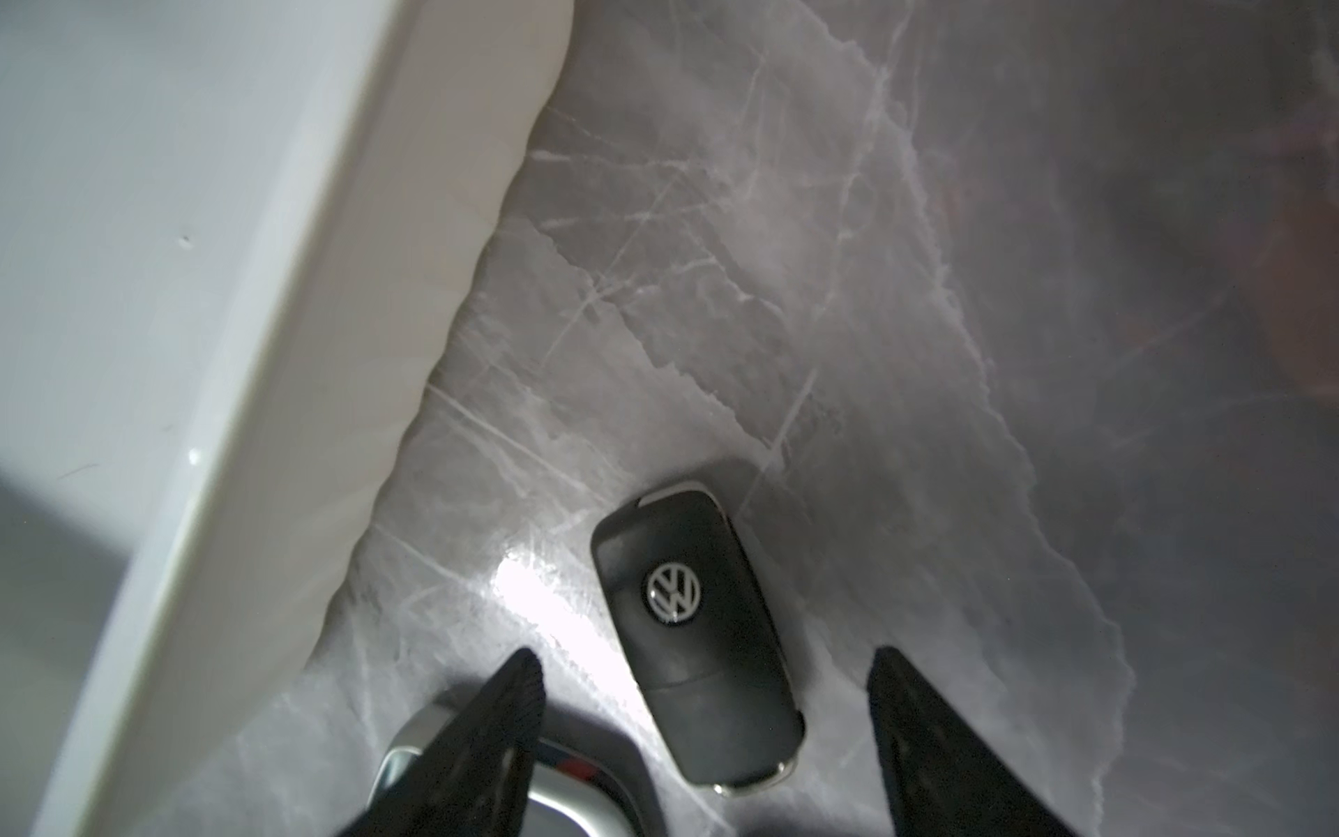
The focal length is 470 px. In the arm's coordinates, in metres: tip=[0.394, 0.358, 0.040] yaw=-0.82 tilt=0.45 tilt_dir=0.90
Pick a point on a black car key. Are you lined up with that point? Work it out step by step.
Black car key: pixel (696, 623)
Spot straight below the gripper: (690, 655)
Error right in the image ≈ 0.001 m
Error up in the image ≈ 0.007 m
Image right, in the arm's axes = (cos(yaw), sin(yaw)) = (cos(-0.82), sin(-0.82)) = (0.682, -0.731)
Image up, in the arm's axes = (-sin(yaw), cos(yaw)) = (0.731, 0.682)
Move = error right * image right + error up * image up = 0.001 * (0.682, -0.731) + 0.007 * (0.731, 0.682) = (0.006, 0.004) m
New position = tip + move = (0.394, 0.358) + (0.006, 0.004) = (0.400, 0.362) m
Distance to move = sqrt(0.006^2 + 0.004^2) = 0.007 m
Lined up (within 0.02 m)? 0.007 < 0.02, so yes
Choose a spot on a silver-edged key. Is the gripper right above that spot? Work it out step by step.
Silver-edged key: pixel (579, 797)
Spot straight below the gripper: (690, 655)
Error right in the image ≈ -0.028 m
Error up in the image ≈ -0.039 m
Image right, in the arm's axes = (cos(yaw), sin(yaw)) = (cos(-0.82), sin(-0.82)) = (0.682, -0.731)
Image up, in the arm's axes = (-sin(yaw), cos(yaw)) = (0.731, 0.682)
Move = error right * image right + error up * image up = -0.028 * (0.682, -0.731) + (-0.039) * (0.731, 0.682) = (-0.048, -0.006) m
New position = tip + move = (0.394, 0.358) + (-0.048, -0.006) = (0.346, 0.352) m
Distance to move = sqrt((-0.048)^2 + (-0.006)^2) = 0.048 m
Lined up (within 0.02 m)? 0.048 >= 0.02, so no
